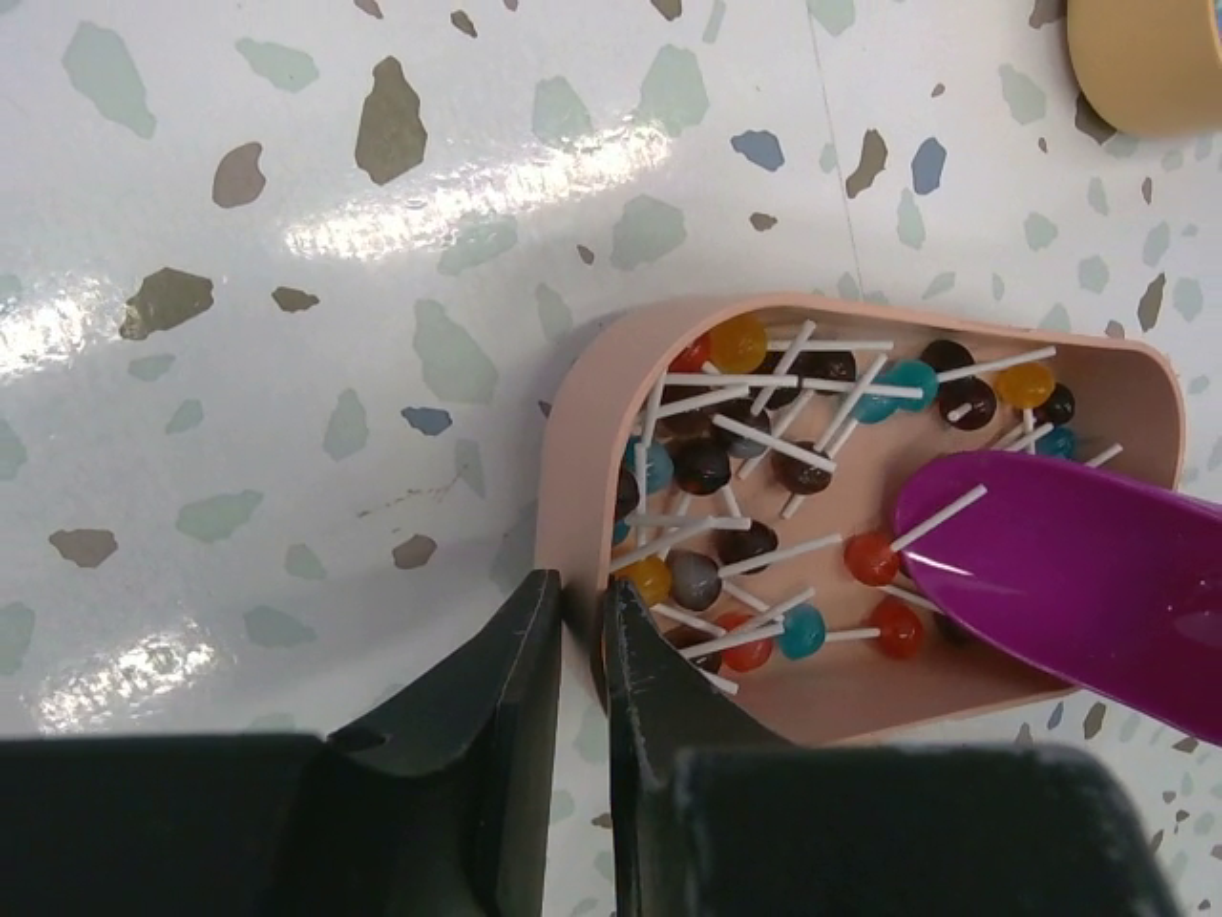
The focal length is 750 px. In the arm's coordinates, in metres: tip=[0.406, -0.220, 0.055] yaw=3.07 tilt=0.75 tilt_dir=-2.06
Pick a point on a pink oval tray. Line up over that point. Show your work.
Pink oval tray: pixel (846, 692)
Going straight down, the gripper lands at: (553, 558)
Offset right in the picture ≈ 0.088 m
Offset up in the picture ≈ -0.050 m
Picture right, in the arm's axes = (cos(yaw), sin(yaw)) = (cos(3.07), sin(3.07)) = (-0.997, 0.072)
Picture up, in the arm's axes = (-sin(yaw), cos(yaw)) = (-0.072, -0.997)
Move = offset right × picture right + offset up × picture up = 0.088 × (-0.997, 0.072) + (-0.050) × (-0.072, -0.997) = (-0.084, 0.056) m
Target = tip + move = (0.406, -0.220) + (-0.084, 0.056) = (0.322, -0.164) m
Length of the move = √((-0.084)² + 0.056²) = 0.101 m
Lined up already (within 0.02 m)? 0.101 ≥ 0.02, so no
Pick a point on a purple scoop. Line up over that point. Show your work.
Purple scoop: pixel (1083, 572)
Going straight down, the gripper lands at: (553, 558)
Offset right in the picture ≈ 0.143 m
Offset up in the picture ≈ -0.013 m
Picture right, in the arm's axes = (cos(yaw), sin(yaw)) = (cos(3.07), sin(3.07)) = (-0.997, 0.072)
Picture up, in the arm's axes = (-sin(yaw), cos(yaw)) = (-0.072, -0.997)
Move = offset right × picture right + offset up × picture up = 0.143 × (-0.997, 0.072) + (-0.013) × (-0.072, -0.997) = (-0.142, 0.023) m
Target = tip + move = (0.406, -0.220) + (-0.142, 0.023) = (0.264, -0.197) m
Length of the move = √((-0.142)² + 0.023²) = 0.144 m
Lined up already (within 0.02 m)? 0.144 ≥ 0.02, so no
